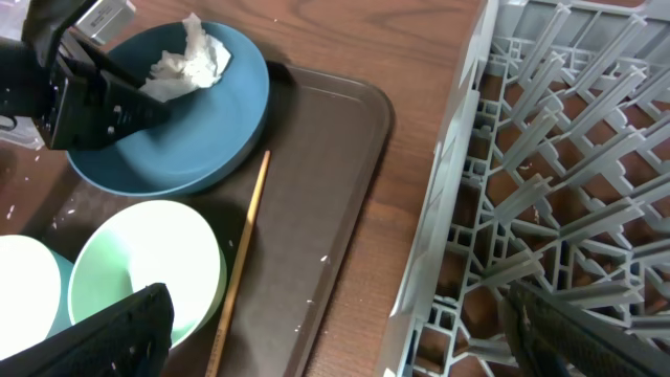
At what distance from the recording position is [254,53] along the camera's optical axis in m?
0.34

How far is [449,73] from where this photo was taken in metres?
0.37

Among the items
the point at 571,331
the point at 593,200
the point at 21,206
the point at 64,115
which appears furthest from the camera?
the point at 21,206

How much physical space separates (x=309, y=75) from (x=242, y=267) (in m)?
0.21

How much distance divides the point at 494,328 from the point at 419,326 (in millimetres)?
111

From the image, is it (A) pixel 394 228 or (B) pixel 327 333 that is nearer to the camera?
(B) pixel 327 333

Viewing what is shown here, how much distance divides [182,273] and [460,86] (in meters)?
0.29

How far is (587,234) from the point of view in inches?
9.71

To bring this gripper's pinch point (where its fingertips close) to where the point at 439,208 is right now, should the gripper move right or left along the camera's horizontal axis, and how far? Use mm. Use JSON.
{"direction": "right", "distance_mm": 65}

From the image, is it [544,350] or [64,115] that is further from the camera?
[64,115]

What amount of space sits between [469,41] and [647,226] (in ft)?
0.72

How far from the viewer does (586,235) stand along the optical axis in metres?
0.25

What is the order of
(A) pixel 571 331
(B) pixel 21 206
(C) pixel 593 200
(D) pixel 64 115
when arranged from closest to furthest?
(A) pixel 571 331, (D) pixel 64 115, (C) pixel 593 200, (B) pixel 21 206

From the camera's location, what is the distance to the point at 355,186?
12.68 inches

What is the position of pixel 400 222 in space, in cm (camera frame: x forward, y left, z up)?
(30.8, -6.2, -3.2)

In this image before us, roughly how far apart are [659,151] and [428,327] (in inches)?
10.38

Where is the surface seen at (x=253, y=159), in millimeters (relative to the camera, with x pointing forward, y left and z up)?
(344, 79, 27)

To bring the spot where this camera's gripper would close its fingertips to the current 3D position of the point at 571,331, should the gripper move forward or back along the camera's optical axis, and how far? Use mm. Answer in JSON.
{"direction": "back", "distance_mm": 25}

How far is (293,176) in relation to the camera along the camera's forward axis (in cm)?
33.3

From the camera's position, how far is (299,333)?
0.28m

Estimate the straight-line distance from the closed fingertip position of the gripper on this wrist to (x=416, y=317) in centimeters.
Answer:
10.5

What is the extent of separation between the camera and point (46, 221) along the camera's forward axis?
1.102ft

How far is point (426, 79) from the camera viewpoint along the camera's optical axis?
367 mm

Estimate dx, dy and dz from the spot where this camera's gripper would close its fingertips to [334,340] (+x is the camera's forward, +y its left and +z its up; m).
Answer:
(0.179, -0.002, -0.090)

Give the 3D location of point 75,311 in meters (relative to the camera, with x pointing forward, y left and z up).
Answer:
(0.254, 0.194, -0.094)

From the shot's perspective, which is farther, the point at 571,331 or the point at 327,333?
the point at 327,333

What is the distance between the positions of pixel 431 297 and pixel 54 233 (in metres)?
0.36
